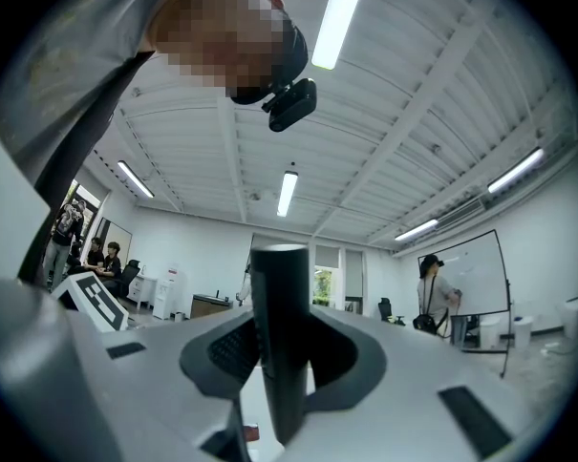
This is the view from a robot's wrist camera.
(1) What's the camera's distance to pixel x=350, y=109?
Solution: 121 centimeters
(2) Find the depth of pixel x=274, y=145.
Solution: 178 centimeters
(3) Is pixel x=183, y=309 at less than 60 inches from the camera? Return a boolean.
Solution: False
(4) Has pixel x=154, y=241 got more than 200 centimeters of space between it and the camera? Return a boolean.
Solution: True
